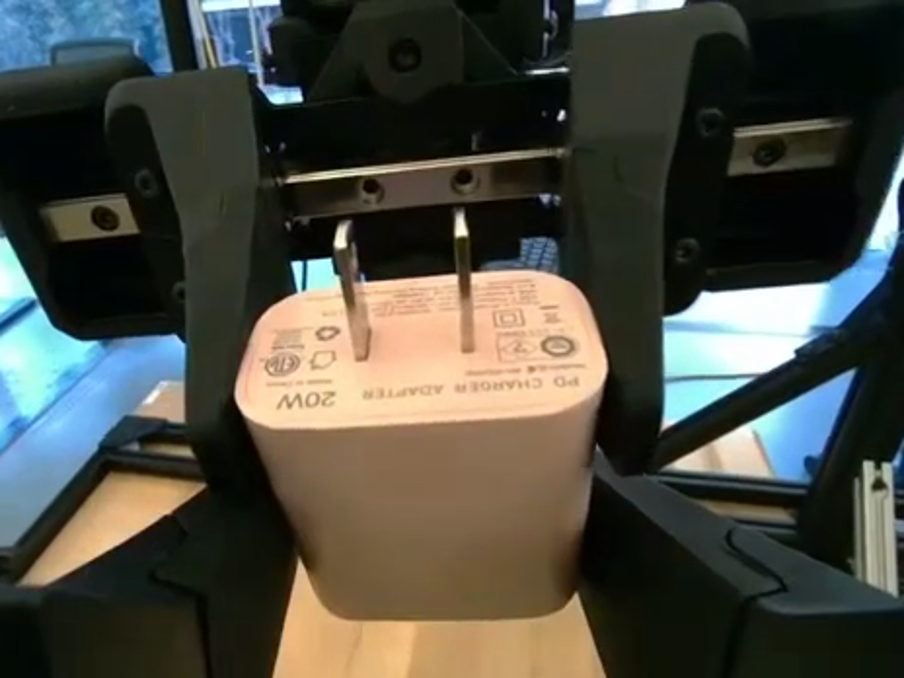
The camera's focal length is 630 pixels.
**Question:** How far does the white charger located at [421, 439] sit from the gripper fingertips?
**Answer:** 4.3 centimeters.

